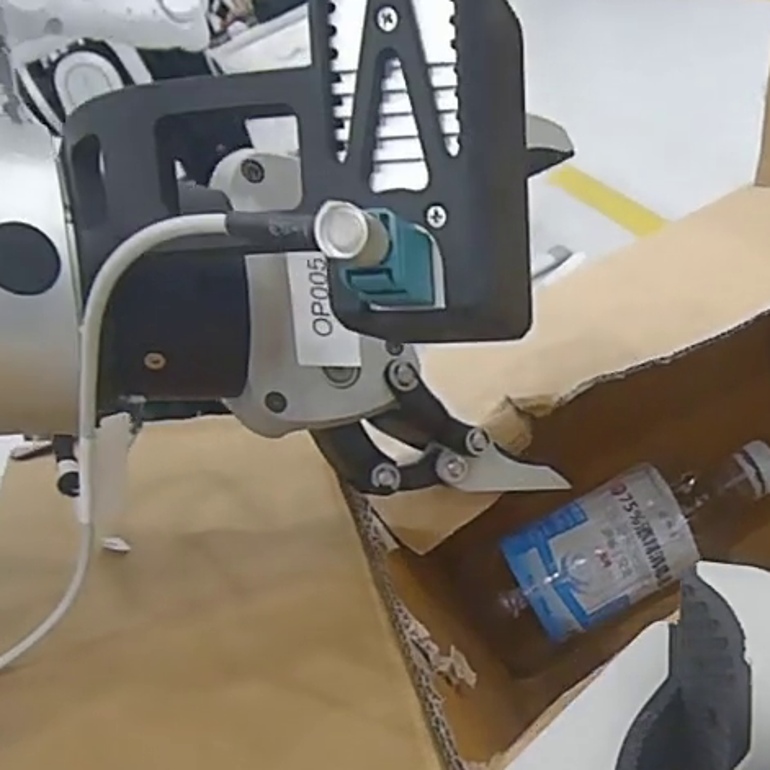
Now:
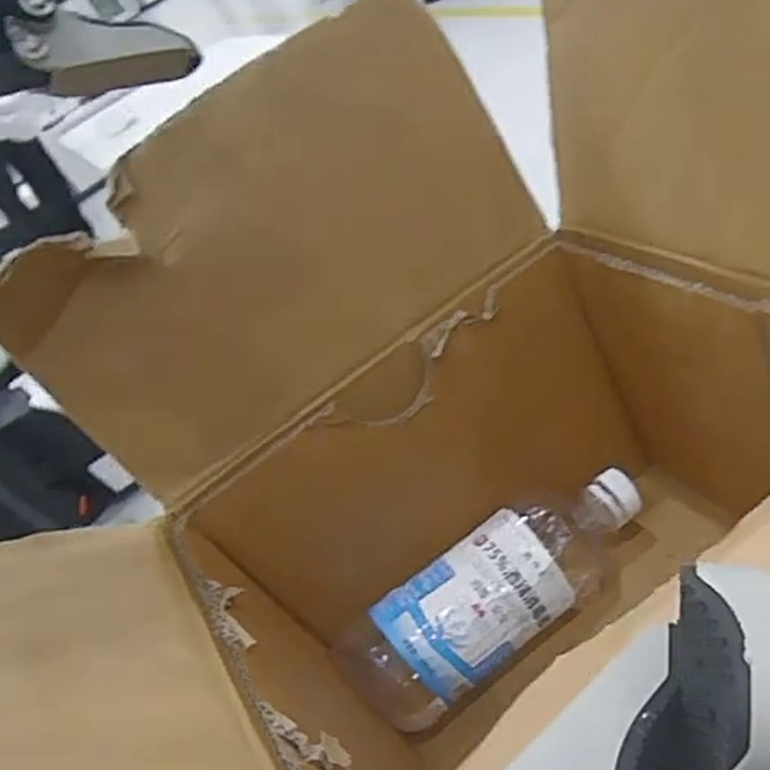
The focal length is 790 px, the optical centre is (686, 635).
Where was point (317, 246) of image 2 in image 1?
hidden
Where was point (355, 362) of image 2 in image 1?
hidden
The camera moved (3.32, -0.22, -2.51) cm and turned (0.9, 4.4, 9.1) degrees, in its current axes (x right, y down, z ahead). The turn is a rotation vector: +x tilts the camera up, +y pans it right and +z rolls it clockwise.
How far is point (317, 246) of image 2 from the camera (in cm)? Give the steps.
In image 1: hidden, so can't triangulate
Depth by eye ≈ 34.3 cm
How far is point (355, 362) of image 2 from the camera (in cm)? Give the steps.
In image 1: hidden, so can't triangulate
Depth by eye ≈ 37.2 cm
